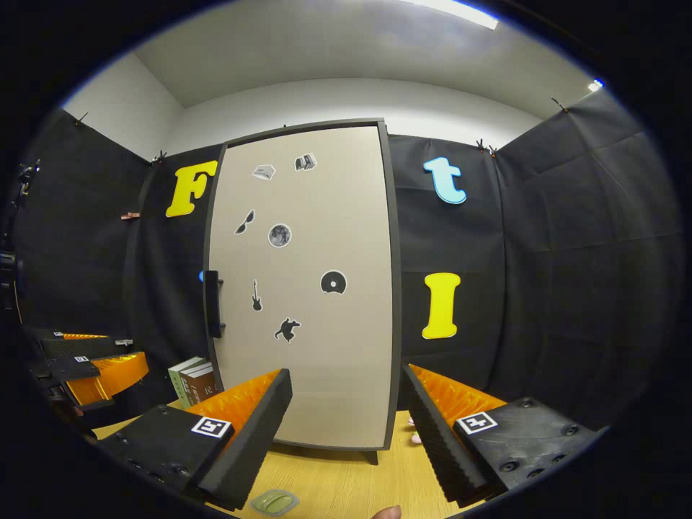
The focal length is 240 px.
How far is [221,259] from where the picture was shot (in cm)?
41.3

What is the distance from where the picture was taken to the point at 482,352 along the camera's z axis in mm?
896

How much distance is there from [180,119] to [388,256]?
5.305 ft

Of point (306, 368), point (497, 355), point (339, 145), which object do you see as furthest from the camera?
point (497, 355)

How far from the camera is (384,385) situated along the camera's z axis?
1.173 feet

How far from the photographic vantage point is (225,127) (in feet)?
3.335

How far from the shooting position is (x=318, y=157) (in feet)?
1.388

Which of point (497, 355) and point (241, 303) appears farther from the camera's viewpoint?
point (497, 355)

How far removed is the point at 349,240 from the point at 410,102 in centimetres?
137.6

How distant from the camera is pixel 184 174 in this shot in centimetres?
90.1

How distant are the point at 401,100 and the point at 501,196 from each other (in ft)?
2.984

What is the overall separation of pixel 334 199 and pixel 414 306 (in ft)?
2.255

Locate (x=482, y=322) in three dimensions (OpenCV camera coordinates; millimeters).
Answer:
(643, 330, 909)

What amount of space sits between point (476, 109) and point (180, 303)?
2266mm

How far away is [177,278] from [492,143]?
1.941 meters

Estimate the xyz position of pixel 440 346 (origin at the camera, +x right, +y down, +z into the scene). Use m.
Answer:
(0.425, 0.436, 0.899)

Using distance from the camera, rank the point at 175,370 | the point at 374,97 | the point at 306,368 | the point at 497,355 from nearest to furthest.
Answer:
the point at 306,368 < the point at 175,370 < the point at 497,355 < the point at 374,97

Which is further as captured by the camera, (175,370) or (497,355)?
(497,355)

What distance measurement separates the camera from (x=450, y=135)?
106.4 centimetres

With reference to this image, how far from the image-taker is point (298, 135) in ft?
1.439

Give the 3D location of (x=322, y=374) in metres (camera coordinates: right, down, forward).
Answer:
(-0.042, 0.236, 0.369)

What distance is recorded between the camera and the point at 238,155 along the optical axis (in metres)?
0.449

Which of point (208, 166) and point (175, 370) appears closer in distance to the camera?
point (175, 370)
